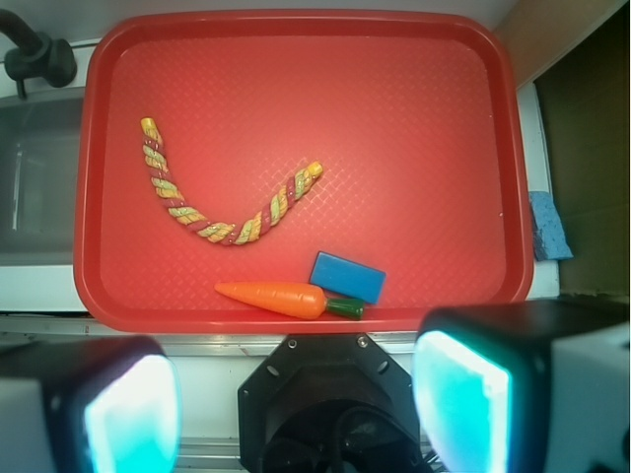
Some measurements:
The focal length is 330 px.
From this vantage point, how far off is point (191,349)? 11.1 inches
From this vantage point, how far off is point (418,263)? 11.4 inches
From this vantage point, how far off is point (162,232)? 11.3 inches
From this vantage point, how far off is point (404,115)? 11.8 inches
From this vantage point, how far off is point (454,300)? 11.3 inches
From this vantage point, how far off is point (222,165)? 11.5 inches
